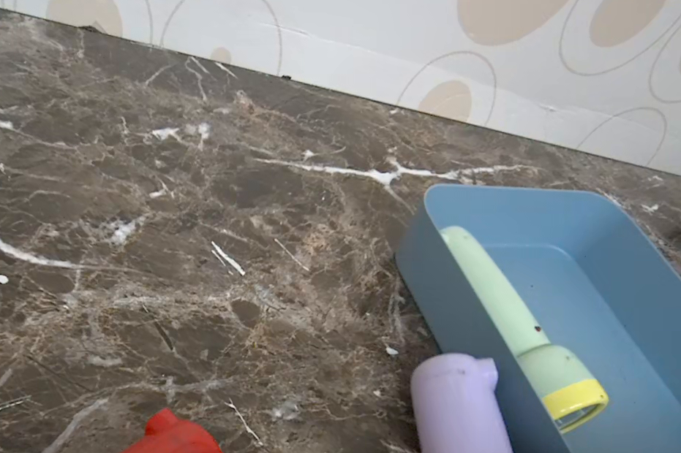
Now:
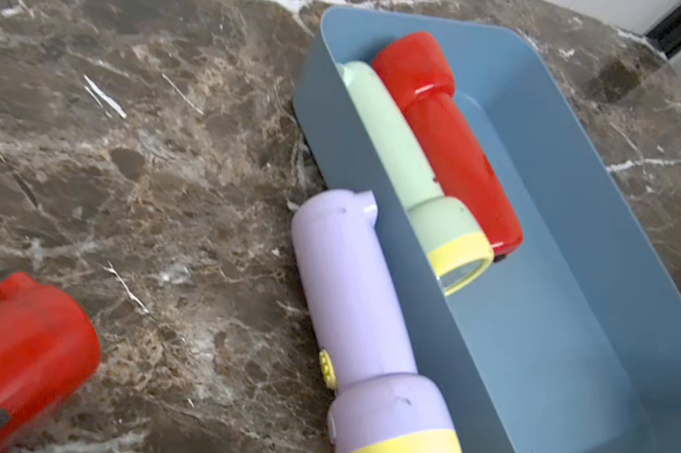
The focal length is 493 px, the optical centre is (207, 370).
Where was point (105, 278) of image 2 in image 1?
[226, 412]
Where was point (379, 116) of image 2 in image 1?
[483, 274]
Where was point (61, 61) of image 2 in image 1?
[193, 231]
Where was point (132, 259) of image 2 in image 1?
[249, 396]
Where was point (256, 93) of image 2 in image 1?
[354, 252]
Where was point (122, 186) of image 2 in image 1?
[241, 332]
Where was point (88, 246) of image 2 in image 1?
[212, 384]
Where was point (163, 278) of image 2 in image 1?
[276, 414]
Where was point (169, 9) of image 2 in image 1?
[280, 186]
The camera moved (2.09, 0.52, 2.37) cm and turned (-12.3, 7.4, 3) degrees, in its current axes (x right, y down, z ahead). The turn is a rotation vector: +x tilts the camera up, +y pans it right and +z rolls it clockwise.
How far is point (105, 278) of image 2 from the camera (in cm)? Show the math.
In image 1: (226, 412)
Lens distortion: small
Corrected for the turn = (226, 412) rotated by (12.3, -7.4, -3) degrees = (161, 306)
Parallax in x = 161 - 105 = 56 px
Pixels from centre = 161 - 207 = -46 px
Depth = (focal length × move right - pixels from centre × move ahead) / parallax = (493 × 2.09 - (-46) × 2.37) / 56 = (1030.37 - (-109.02)) / 56 = 1139.39 / 56 = 20.3 cm
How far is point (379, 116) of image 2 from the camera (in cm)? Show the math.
In image 1: (483, 274)
Lens distortion: small, but non-square pixels can throw off triangulation
Depth by eye ≈ 24.4 cm
